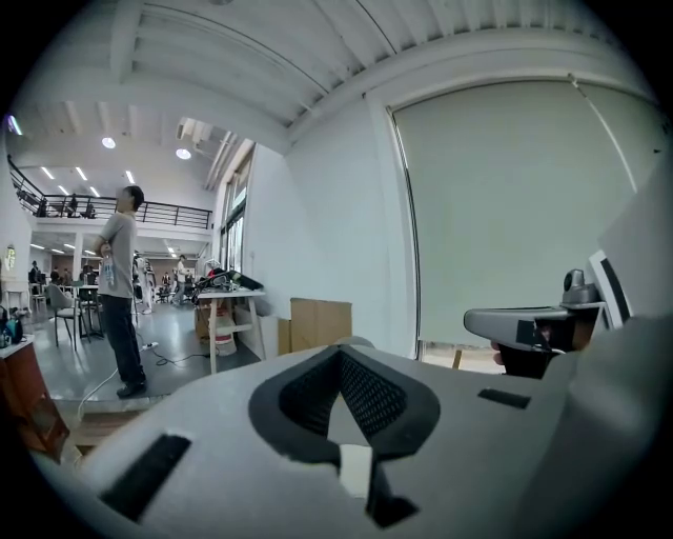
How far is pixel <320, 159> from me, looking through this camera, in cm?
123.6 cm
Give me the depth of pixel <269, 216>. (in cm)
177.1 cm
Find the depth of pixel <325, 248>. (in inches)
45.6 in
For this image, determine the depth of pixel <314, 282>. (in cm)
122.4 cm
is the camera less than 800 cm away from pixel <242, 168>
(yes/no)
yes
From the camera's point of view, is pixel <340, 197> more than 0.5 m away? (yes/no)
yes
